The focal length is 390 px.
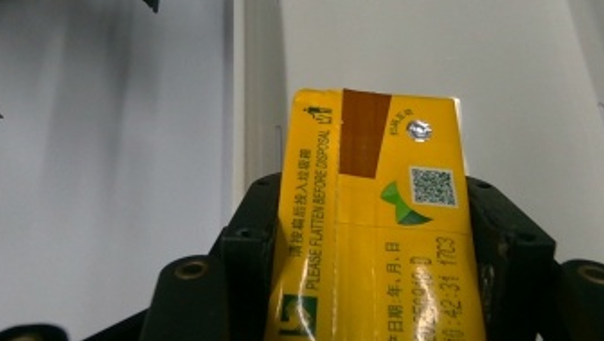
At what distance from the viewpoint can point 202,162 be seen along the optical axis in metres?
0.208

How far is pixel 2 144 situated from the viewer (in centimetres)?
22.2

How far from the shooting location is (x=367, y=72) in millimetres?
214

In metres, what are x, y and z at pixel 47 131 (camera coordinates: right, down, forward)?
(-0.138, -0.021, 0.223)

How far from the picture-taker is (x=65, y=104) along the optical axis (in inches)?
8.95

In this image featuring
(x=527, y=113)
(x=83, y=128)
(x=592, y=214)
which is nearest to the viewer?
(x=592, y=214)

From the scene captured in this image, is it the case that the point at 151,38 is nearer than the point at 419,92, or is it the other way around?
the point at 419,92

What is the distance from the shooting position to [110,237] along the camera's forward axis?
0.651ft

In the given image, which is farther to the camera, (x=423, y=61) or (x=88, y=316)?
(x=423, y=61)

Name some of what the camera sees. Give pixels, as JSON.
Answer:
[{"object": "carton", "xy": [380, 228]}]

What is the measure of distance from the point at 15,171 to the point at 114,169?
5.3 centimetres

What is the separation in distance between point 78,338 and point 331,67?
18.3 cm

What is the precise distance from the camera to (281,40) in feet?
0.737

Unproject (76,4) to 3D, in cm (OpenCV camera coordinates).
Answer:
(-14.0, -10.3, 25.3)

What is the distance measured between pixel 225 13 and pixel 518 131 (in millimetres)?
181

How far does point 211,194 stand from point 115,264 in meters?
0.055

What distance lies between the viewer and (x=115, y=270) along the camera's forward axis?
0.192 meters

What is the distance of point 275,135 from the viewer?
0.666 ft
